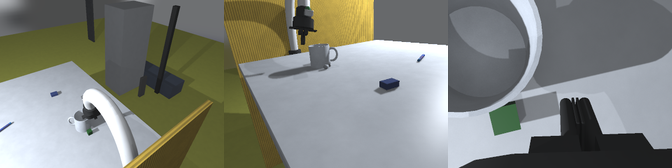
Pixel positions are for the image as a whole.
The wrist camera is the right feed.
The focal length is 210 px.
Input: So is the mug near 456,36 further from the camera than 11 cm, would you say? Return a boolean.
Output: True
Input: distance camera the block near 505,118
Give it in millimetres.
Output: 182 mm.
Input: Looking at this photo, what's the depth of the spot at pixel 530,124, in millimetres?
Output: 212 mm.
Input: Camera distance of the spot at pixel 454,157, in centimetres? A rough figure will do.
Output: 19 cm.
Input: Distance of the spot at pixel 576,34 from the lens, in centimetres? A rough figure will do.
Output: 22 cm.
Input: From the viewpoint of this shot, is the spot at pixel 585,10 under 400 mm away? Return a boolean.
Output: True
